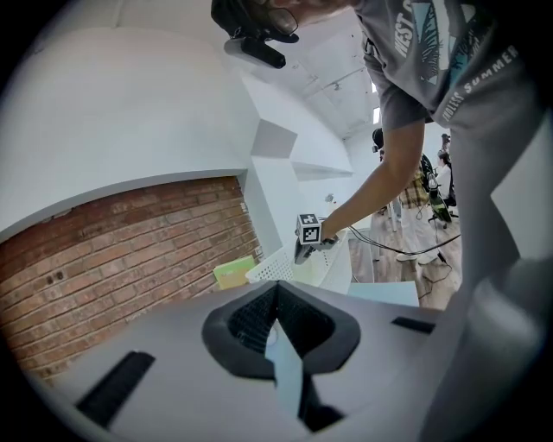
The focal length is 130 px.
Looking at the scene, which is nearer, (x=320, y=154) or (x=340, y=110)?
(x=320, y=154)

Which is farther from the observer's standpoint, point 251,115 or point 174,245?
point 251,115

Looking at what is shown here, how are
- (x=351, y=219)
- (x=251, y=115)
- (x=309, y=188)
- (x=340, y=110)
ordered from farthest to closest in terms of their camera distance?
(x=340, y=110), (x=309, y=188), (x=251, y=115), (x=351, y=219)

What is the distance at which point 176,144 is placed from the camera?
1.481 ft

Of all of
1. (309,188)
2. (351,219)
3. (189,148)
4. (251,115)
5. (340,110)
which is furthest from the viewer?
(340,110)

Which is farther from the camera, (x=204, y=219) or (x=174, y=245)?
(x=204, y=219)

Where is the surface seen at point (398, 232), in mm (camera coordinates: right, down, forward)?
(2192, 225, 1858)

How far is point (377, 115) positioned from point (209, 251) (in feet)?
16.454

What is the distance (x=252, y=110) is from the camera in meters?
0.590

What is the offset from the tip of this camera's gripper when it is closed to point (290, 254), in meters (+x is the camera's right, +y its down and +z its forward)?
(0.051, 0.101, 0.467)

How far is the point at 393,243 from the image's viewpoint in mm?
1639

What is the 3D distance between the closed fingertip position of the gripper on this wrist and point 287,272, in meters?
0.460

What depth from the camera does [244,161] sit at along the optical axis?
0.738m

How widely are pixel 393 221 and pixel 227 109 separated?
306.1 cm

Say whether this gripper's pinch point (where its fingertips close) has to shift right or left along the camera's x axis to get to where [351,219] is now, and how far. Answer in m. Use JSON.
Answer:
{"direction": "right", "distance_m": 0.219}

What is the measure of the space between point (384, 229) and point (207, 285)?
2.939 meters

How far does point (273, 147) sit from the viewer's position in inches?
31.12

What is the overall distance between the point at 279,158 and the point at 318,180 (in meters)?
1.217

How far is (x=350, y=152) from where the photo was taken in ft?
13.151

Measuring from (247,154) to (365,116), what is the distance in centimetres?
478.2

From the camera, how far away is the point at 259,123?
1.959 feet

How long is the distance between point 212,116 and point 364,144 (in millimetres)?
4970

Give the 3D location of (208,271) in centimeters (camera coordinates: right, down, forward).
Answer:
(-35.6, 26.5, 60.3)

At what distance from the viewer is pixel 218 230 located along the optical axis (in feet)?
2.247

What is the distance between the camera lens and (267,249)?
2.804 ft

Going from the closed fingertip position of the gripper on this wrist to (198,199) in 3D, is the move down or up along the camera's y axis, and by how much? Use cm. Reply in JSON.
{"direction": "up", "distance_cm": 16.3}

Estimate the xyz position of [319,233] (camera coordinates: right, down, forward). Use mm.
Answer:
(128, 41, 389)
